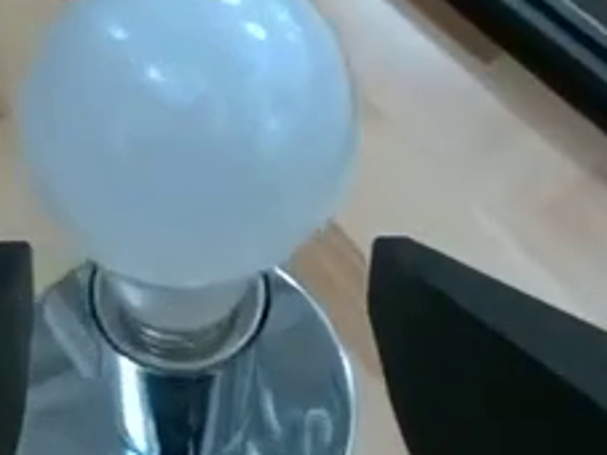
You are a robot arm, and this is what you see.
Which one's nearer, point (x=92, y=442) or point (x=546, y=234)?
Point (x=92, y=442) is nearer.
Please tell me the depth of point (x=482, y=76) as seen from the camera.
I'd say 34.1 centimetres.
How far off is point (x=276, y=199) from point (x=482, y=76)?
About 22.6 centimetres, straight-line.
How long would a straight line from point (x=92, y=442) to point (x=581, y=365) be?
roughly 17.8 centimetres
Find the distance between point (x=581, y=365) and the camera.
7.9 centimetres or so.
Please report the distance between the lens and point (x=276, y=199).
I'd estimate 13.3 centimetres.
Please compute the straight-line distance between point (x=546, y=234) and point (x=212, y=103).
Roughly 20.2 centimetres.
